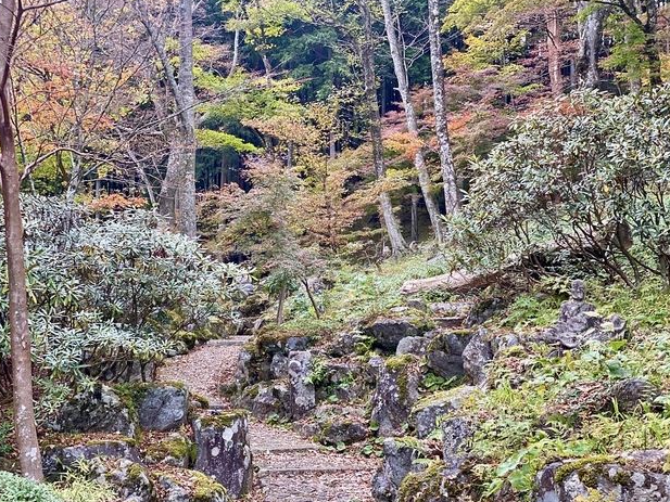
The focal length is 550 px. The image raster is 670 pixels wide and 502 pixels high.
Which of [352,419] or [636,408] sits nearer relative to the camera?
[636,408]

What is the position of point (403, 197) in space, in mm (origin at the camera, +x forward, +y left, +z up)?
(21939, -2707, 2106)

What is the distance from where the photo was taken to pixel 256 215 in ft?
36.4

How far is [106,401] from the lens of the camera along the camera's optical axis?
17.6 feet

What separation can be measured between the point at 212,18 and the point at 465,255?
21401mm

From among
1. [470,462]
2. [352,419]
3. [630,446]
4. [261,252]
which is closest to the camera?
[630,446]

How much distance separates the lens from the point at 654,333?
4774 mm

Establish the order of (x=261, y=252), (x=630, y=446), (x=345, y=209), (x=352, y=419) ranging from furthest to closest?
(x=345, y=209) > (x=261, y=252) > (x=352, y=419) > (x=630, y=446)

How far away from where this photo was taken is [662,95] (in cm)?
618

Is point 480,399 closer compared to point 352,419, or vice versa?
point 480,399

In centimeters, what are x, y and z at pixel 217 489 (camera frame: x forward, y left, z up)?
(468, 99, -202)

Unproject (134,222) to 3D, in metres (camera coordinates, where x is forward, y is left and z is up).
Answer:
(6.29, 2.29, 0.32)

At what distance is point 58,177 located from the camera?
1158 cm

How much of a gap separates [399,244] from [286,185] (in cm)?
616

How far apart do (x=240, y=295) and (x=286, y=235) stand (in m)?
4.35

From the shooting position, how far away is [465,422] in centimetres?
389

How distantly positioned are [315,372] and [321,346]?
994 millimetres

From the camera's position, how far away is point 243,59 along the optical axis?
82.8 feet

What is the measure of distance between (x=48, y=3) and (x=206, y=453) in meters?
4.31

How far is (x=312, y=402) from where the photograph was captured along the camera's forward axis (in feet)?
27.9

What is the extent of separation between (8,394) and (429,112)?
1624 cm

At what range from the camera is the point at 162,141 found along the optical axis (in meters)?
12.2

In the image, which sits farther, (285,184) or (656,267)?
(285,184)
